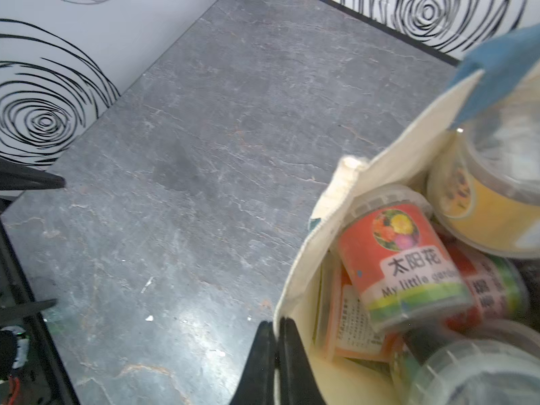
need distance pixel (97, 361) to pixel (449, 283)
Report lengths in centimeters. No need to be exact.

~44cm.

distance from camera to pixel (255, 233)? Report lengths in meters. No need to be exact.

~0.33m.

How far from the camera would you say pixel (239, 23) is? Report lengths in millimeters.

~458mm.

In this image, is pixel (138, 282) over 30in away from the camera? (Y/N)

N.

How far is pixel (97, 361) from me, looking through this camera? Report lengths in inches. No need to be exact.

~13in.

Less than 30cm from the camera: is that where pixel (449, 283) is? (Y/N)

Y.

